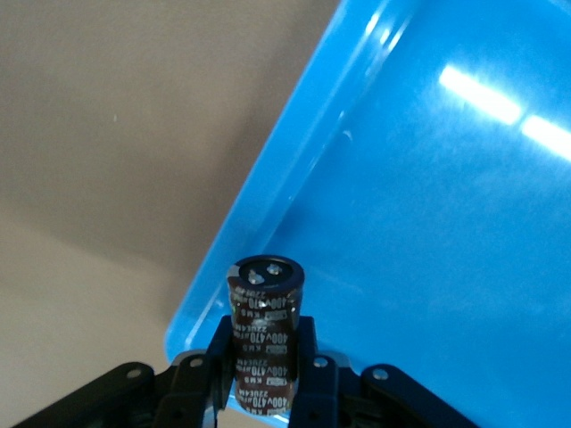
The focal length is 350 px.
1. the depth at pixel (x=522, y=369) in cm?
~19.9 centimeters
2. Need to know the nearer one: the dark brown electrolytic capacitor at (x=266, y=302) or pixel (x=265, y=102).
the dark brown electrolytic capacitor at (x=266, y=302)
3. Estimate the real-world distance between pixel (x=522, y=369) and the dark brown electrolytic capacitor at (x=266, y=302). Answer in cm.
~17.3 centimeters
4. Does pixel (x=291, y=382) sit beyond the 30 centimeters mark from the camera? (Y/N)
N
5. Looking at this photo, what's the depth of pixel (x=533, y=395) in cm?
~20.7 centimeters
6. What's the distance to pixel (x=517, y=69) from the camera position in cm?
~13.2 centimeters
7. Tell me the distance from the viewpoint to pixel (x=164, y=125). Answer in cm.
~15.9 centimeters
